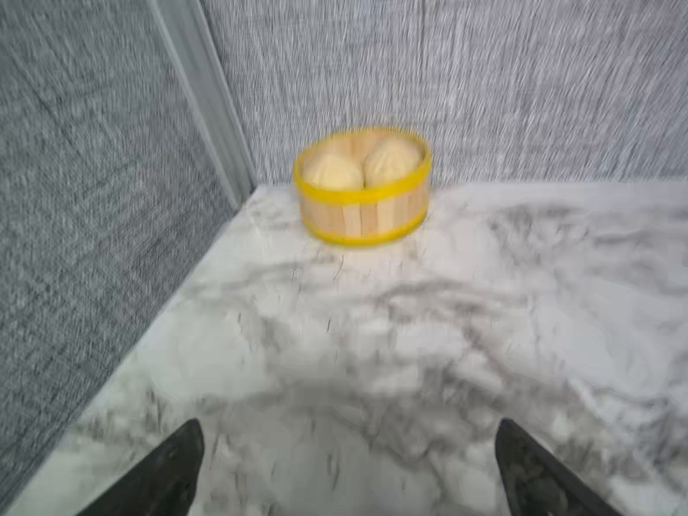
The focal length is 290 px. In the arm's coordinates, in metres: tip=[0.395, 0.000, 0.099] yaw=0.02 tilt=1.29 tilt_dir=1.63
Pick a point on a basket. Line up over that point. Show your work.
Basket: pixel (362, 213)
Spot straight below the gripper: (362, 499)
Error right in the picture: about 0.014 m
Error up in the picture: about 0.211 m
Picture right, in the arm's axes = (cos(yaw), sin(yaw)) = (cos(0.02), sin(0.02)) = (1.000, 0.020)
Picture up, in the arm's axes = (-sin(yaw), cos(yaw)) = (-0.020, 1.000)
Move = error right * picture right + error up * picture up = 0.014 * (1.000, 0.020) + 0.211 * (-0.020, 1.000) = (0.010, 0.211) m
New position = tip + move = (0.395, 0.000) + (0.010, 0.211) = (0.405, 0.211) m
Length of the move = sqrt(0.010^2 + 0.211^2) = 0.211 m
Lined up already (within 0.02 m)? 0.211 >= 0.02, so no
